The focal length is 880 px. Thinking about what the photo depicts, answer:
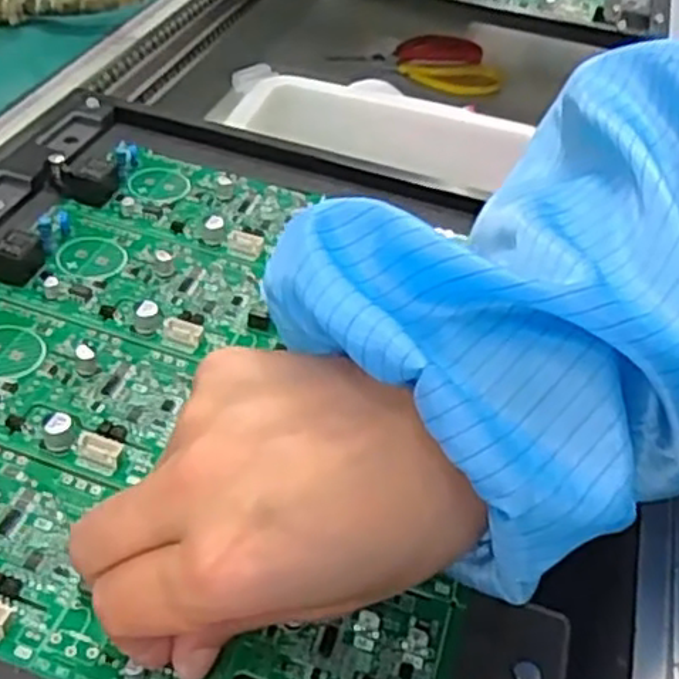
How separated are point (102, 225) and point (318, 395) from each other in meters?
0.225

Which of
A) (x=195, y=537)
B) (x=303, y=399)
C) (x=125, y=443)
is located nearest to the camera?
(x=195, y=537)

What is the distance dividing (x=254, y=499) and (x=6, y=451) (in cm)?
14.1

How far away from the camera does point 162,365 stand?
0.346 metres

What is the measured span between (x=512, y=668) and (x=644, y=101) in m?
0.184

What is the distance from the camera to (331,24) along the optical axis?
2.778 ft

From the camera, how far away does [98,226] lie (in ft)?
1.338

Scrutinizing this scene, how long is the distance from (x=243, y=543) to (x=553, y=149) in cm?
19.9

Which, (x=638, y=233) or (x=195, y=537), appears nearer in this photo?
(x=195, y=537)

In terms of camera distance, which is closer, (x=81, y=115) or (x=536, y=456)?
(x=536, y=456)

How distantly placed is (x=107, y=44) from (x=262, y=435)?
397mm

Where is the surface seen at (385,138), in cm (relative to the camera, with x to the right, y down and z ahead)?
(2.9, -13.1, 57.6)

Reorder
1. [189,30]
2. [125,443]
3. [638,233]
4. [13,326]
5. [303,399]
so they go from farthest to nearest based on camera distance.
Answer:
[189,30], [13,326], [125,443], [638,233], [303,399]

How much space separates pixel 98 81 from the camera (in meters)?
0.517

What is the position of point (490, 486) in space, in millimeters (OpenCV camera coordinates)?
(33, 32, 195)

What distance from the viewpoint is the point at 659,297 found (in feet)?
0.793

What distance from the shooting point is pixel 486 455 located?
19.7 centimetres

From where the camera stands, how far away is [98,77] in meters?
0.518

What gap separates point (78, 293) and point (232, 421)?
178 millimetres

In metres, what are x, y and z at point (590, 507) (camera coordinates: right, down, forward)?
(0.058, 0.039, 0.208)

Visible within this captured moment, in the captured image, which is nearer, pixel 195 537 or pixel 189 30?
pixel 195 537

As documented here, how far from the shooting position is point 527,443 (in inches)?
8.48

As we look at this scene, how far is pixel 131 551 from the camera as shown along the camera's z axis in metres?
0.215
